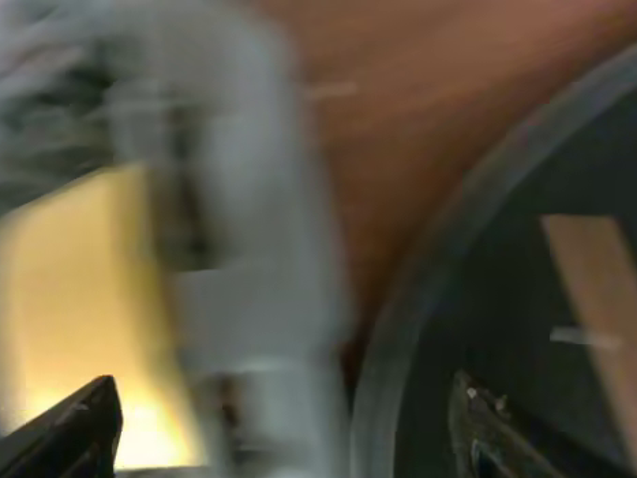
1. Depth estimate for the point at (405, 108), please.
186 millimeters
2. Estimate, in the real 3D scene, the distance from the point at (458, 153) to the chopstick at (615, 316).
80 millimeters
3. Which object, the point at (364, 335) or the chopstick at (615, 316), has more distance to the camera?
The point at (364, 335)
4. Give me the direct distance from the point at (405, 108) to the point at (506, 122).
39 millimeters
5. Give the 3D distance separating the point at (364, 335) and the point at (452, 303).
38 millimeters
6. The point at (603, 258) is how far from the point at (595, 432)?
63 millimeters
